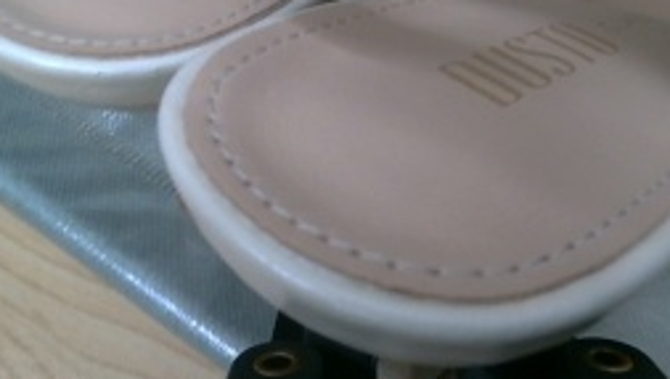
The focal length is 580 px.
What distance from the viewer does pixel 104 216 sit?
14.3 centimetres

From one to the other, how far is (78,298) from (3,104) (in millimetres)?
64

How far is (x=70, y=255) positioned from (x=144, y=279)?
2.4cm

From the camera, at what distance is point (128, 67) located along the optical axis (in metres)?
0.073

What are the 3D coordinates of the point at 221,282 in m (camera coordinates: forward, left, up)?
(0.132, 0.026, -0.021)

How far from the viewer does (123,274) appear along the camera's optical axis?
0.135 m

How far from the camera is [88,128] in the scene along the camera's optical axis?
158 millimetres

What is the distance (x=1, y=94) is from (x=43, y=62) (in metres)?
0.109

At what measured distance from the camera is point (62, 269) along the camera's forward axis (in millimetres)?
142

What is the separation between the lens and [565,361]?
67mm

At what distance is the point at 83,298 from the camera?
0.137 meters

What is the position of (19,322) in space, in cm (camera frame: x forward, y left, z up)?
(13.6, 7.4, -3.1)

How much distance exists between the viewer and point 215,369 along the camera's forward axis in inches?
4.96

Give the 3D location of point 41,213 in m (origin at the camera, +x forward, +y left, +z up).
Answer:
(0.145, 0.072, -0.006)

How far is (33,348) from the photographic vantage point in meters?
0.132

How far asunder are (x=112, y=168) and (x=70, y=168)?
1.1 centimetres
